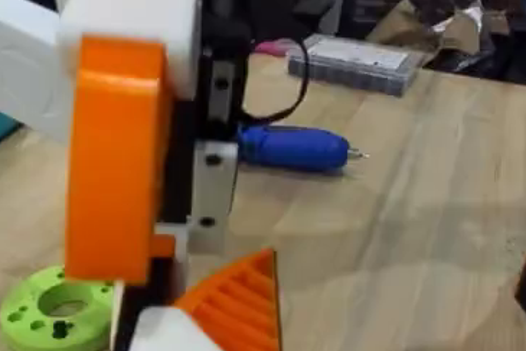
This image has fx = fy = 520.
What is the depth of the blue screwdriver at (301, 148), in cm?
56.8
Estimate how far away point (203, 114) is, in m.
0.21
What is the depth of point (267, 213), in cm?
52.7
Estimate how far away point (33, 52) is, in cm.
22.0
